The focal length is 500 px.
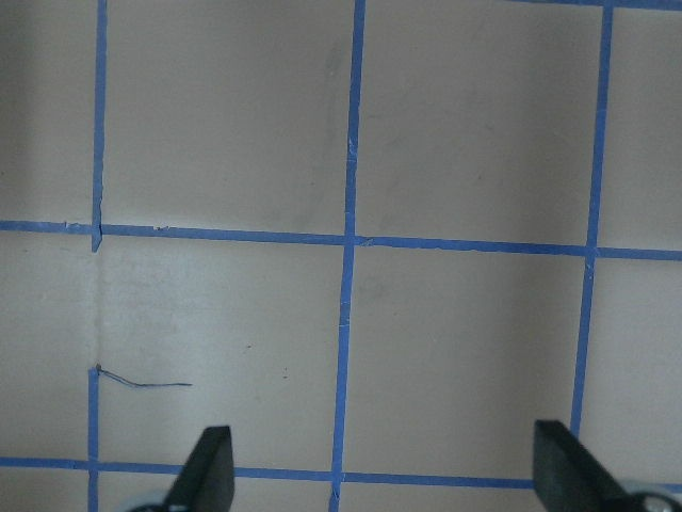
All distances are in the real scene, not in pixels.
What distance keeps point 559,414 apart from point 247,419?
1.033 feet

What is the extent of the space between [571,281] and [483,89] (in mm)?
207

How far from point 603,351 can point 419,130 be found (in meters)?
0.29

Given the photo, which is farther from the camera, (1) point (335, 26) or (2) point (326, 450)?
(2) point (326, 450)

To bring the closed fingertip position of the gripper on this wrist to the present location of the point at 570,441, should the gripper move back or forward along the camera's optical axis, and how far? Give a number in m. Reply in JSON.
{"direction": "back", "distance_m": 0.030}

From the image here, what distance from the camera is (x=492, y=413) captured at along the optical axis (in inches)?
19.66

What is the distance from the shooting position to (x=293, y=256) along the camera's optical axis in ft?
1.59

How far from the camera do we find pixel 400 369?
495mm

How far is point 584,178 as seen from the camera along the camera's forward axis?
1.582ft

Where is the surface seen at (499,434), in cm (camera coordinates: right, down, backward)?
(15.8, 18.1, -50.1)

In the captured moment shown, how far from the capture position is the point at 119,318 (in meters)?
0.49

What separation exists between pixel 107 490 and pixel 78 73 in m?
0.41

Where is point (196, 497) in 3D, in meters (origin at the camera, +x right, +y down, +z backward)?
(-0.033, 0.054, -0.111)

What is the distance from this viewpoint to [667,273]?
49.0 cm

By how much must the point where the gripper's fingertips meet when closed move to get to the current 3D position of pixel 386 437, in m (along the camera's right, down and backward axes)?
(0.032, 0.126, -0.340)

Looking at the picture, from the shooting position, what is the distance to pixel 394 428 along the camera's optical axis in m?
0.50

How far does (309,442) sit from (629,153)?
425 millimetres

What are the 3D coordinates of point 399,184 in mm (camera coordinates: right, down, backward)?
(54, -70, -481)

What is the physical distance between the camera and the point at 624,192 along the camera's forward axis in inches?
19.03

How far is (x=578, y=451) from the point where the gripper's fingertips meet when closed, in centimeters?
6.0

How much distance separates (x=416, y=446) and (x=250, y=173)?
1.044 feet

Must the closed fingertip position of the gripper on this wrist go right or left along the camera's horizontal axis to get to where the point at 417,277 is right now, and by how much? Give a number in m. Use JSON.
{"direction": "right", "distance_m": 0.061}

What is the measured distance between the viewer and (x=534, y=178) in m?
0.48
